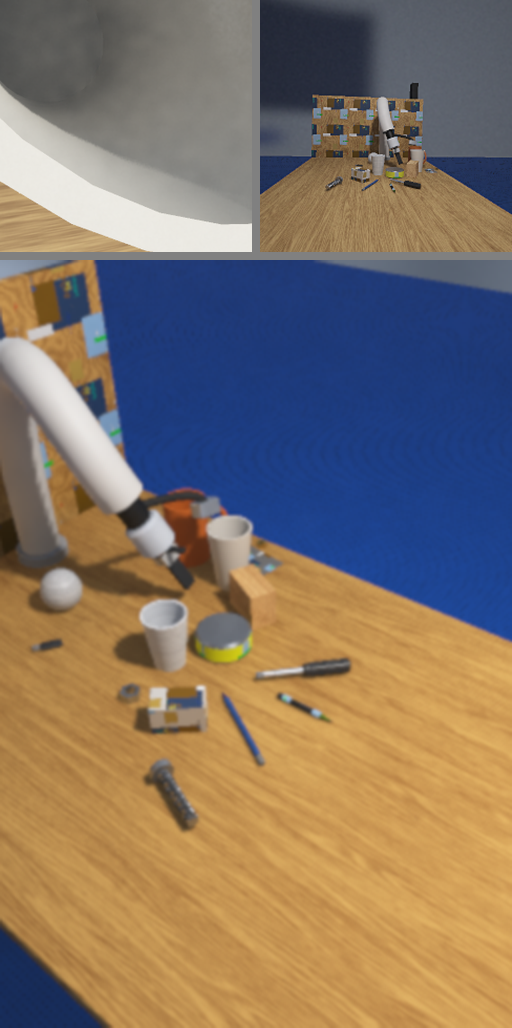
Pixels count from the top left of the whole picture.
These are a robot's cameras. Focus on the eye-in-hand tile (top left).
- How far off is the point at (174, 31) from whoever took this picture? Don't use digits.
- nine centimetres
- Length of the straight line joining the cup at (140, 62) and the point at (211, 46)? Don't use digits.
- three centimetres
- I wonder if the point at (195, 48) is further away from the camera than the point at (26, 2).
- no
